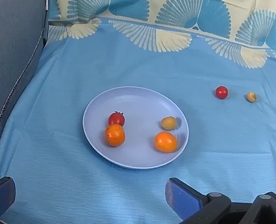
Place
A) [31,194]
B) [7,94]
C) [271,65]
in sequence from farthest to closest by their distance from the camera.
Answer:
1. [271,65]
2. [7,94]
3. [31,194]

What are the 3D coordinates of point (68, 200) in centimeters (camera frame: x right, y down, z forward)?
(-10.0, 13.3, 31.4)

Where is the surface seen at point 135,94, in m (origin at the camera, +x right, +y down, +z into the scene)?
(-0.006, -0.037, 0.485)

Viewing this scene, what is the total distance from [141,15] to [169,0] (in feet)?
0.341

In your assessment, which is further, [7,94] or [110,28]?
[110,28]

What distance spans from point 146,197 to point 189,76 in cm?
35.0

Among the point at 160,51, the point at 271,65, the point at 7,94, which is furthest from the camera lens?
the point at 271,65

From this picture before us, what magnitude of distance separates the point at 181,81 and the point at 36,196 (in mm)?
419

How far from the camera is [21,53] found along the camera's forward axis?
1.488ft

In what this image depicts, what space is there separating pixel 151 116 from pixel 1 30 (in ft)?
1.176

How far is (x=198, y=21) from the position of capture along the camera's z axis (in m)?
0.723

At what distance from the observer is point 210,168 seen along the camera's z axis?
1.316ft

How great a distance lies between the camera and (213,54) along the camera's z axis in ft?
2.202

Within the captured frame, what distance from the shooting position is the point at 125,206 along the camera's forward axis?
321 millimetres

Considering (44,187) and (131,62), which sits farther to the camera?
(131,62)

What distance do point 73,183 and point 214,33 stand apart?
0.676 meters

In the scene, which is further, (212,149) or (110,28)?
(110,28)

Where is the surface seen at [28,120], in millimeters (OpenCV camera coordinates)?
(-203, 15, 396)

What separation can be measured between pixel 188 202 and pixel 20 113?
14.80 inches

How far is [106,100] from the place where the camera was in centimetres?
46.0

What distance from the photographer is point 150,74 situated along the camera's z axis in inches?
22.11

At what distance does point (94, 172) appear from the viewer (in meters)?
0.353

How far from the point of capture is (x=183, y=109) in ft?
1.636
